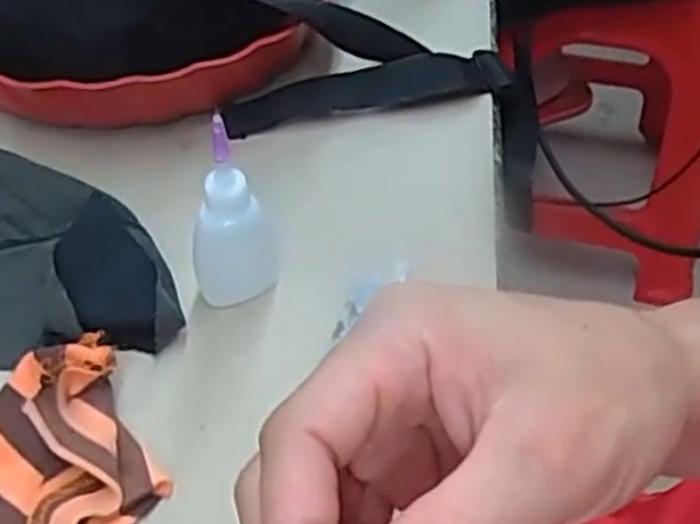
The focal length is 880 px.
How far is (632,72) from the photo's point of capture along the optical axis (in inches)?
54.68

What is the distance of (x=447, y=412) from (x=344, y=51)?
29.1cm

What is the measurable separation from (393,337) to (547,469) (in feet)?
0.139

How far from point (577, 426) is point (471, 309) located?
0.111 ft

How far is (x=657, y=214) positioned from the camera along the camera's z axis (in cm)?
111.9

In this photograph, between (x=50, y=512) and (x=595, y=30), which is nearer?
(x=50, y=512)

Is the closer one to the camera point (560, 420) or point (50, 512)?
point (560, 420)

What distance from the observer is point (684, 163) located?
1082 millimetres

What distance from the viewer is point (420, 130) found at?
0.450 m

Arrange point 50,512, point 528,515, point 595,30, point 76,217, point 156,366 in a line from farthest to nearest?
point 595,30 > point 76,217 > point 156,366 > point 50,512 > point 528,515

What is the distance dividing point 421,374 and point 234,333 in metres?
0.182

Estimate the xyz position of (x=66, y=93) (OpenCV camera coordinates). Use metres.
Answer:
(-0.130, -0.077, 0.401)

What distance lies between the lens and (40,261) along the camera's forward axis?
1.266ft

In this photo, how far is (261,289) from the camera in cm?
37.8

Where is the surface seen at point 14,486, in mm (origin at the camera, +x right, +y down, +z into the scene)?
(-118, 79, 318)

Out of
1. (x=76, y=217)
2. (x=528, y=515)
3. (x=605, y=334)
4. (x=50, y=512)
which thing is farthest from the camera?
(x=76, y=217)

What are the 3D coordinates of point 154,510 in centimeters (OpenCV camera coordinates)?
(-6.7, 8.5, 31.2)

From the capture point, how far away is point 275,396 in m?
0.352

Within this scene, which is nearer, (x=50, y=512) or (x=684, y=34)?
(x=50, y=512)

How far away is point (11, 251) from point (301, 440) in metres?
0.250

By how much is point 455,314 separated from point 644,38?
890mm

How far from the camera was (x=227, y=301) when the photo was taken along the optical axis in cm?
37.5

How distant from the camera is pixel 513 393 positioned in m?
0.193
